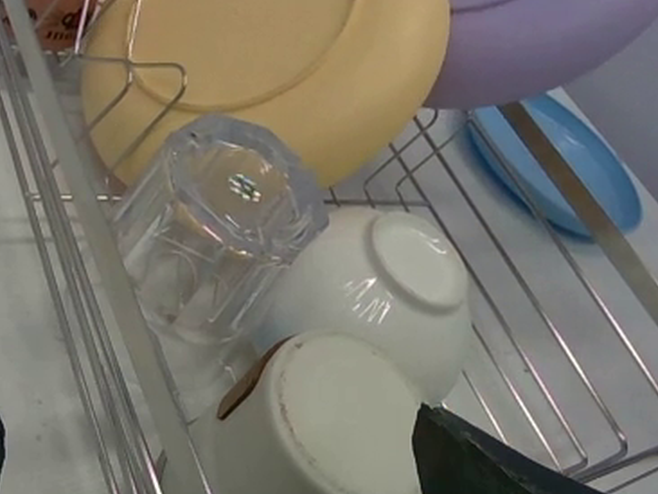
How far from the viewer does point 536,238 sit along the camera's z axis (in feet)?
1.959

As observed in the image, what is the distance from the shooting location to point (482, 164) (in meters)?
0.630

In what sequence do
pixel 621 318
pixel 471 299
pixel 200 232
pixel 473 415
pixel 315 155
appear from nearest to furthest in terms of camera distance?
pixel 200 232 < pixel 315 155 < pixel 473 415 < pixel 471 299 < pixel 621 318

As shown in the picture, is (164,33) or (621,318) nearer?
(164,33)

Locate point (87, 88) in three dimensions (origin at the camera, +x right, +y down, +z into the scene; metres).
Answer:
(-0.124, -0.081, 0.354)

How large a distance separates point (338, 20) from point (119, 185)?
0.444 ft

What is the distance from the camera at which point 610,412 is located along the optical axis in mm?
498

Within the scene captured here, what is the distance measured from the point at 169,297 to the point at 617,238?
270mm

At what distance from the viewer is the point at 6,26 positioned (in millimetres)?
356

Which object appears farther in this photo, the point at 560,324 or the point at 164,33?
the point at 560,324

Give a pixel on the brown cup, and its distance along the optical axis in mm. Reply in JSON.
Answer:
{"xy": [308, 453], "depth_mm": 200}

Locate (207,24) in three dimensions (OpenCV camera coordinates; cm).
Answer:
(-6.0, -10.9, 34.7)

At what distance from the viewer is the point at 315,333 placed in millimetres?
232

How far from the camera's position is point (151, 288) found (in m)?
0.253

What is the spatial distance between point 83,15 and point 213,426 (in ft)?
0.747

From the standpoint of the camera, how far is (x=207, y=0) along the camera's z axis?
35.4 centimetres

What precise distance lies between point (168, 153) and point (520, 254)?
38.8 centimetres

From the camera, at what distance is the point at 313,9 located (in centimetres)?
34.6
